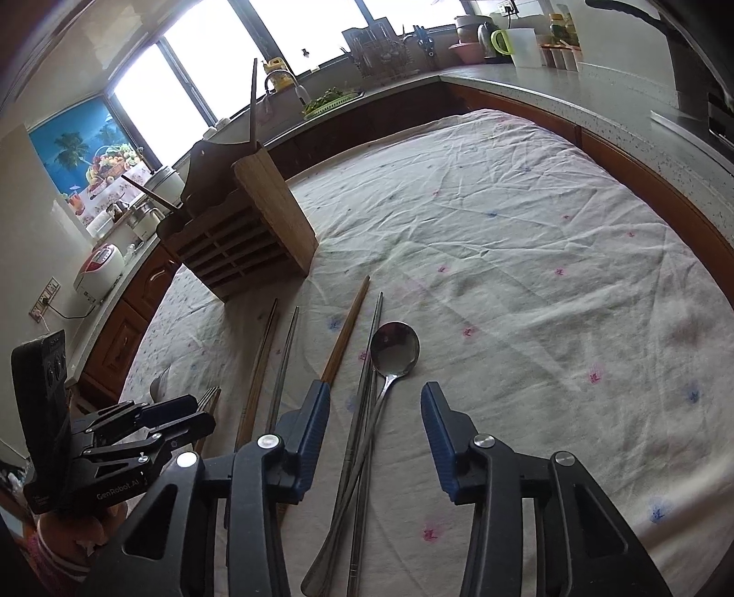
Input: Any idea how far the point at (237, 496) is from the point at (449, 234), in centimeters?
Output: 24.4 cm.
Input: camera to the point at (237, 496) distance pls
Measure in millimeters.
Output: 54 mm.
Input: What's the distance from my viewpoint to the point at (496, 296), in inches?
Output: 7.1 in.
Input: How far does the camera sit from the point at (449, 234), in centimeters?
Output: 24.2 cm.
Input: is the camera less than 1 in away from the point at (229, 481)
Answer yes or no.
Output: No.
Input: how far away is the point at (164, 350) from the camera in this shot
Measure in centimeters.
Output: 34.3 cm.
